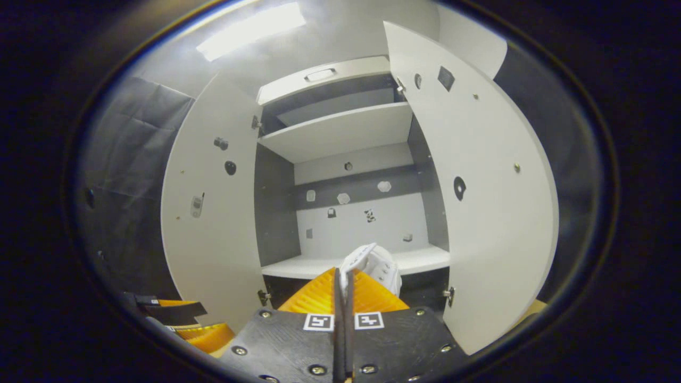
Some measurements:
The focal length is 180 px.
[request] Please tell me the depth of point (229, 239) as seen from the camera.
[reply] Around 0.332 metres.
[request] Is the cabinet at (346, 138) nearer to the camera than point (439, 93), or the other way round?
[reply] Point (439, 93) is closer to the camera.
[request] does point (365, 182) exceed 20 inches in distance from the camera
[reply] yes
